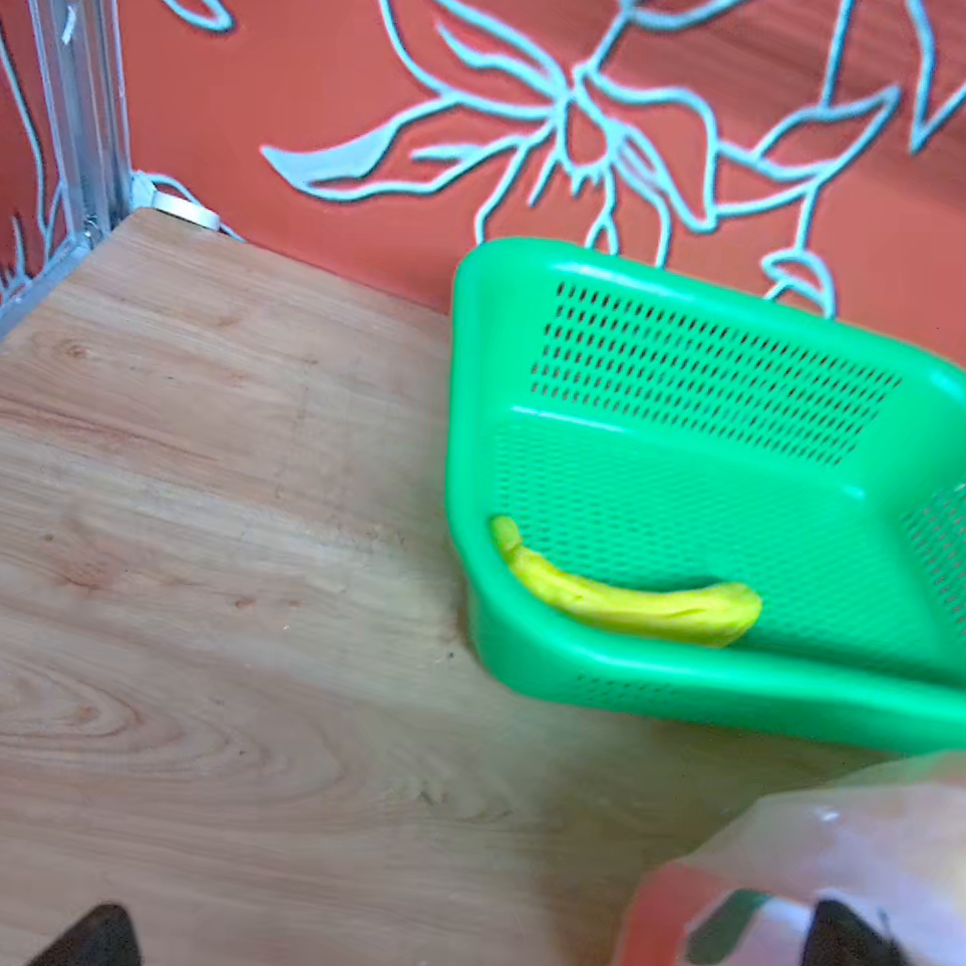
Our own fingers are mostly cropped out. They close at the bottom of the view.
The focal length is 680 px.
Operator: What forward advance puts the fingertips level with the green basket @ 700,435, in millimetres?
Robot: 383
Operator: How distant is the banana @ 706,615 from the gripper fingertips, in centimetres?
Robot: 27.9
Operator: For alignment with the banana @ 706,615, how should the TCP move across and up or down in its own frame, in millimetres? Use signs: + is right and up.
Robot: [+126, -92]
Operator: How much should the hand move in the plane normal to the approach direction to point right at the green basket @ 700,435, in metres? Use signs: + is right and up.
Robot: [+0.167, -0.052]
